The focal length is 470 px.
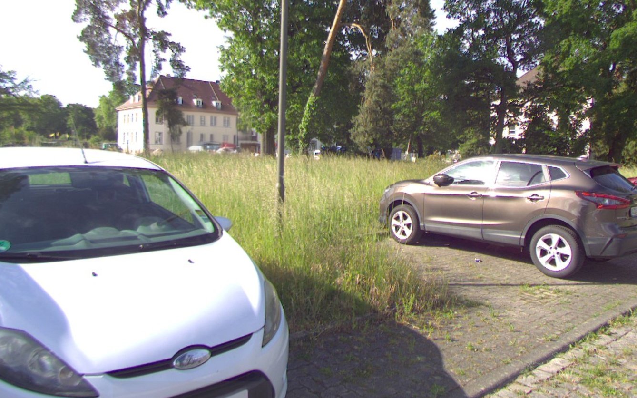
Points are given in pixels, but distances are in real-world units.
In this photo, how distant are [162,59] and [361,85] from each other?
23.5 m

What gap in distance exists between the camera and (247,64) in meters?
33.7

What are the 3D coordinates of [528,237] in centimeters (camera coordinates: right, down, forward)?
(298, 53, 662)

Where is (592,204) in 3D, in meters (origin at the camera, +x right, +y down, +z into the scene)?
(3.50, 0.06, 5.90)

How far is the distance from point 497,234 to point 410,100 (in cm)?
5700

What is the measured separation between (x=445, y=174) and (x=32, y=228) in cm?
576

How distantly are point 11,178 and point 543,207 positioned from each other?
5942mm

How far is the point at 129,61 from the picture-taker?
44.7 meters

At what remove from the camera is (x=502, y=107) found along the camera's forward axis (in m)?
37.4

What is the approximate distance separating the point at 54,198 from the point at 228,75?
109ft

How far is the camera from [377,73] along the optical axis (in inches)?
1104

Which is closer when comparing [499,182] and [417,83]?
[499,182]

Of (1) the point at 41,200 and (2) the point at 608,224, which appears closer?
(1) the point at 41,200

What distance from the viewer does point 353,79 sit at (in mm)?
29679

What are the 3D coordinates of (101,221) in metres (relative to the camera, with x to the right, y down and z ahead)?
(-1.75, 0.17, 3.92)

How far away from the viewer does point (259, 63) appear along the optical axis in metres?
33.7

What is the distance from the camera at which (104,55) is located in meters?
43.3

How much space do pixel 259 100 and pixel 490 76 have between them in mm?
17931

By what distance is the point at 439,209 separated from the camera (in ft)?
25.0

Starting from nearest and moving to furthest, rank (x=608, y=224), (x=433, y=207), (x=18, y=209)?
(x=18, y=209)
(x=608, y=224)
(x=433, y=207)

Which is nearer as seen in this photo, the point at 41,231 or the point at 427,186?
the point at 41,231

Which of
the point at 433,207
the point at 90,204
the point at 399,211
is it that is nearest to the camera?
the point at 90,204

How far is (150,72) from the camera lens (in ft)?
146
